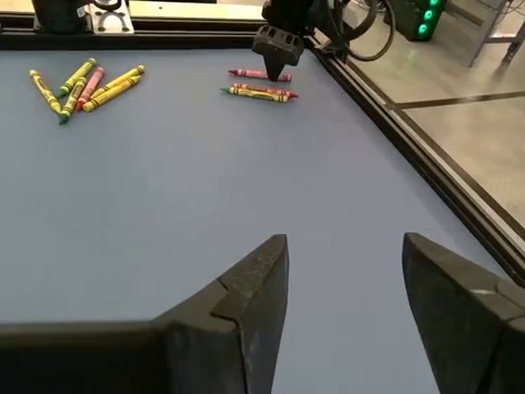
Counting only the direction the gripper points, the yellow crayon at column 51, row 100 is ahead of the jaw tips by 0.307 metres.
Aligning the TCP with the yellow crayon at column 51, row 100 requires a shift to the left.
